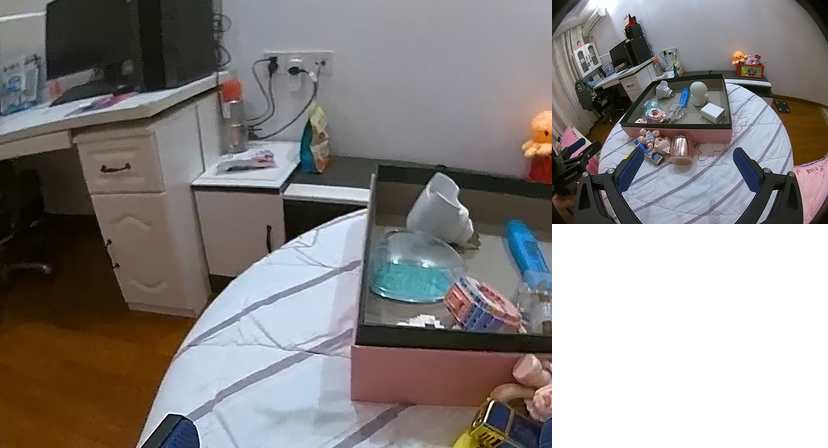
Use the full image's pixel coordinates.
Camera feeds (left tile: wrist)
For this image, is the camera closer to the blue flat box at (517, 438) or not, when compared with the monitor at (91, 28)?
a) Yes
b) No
a
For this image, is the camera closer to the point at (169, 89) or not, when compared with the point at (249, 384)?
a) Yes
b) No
b
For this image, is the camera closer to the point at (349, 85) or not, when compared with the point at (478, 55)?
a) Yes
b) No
b
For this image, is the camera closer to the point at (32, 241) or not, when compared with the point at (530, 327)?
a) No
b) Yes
a
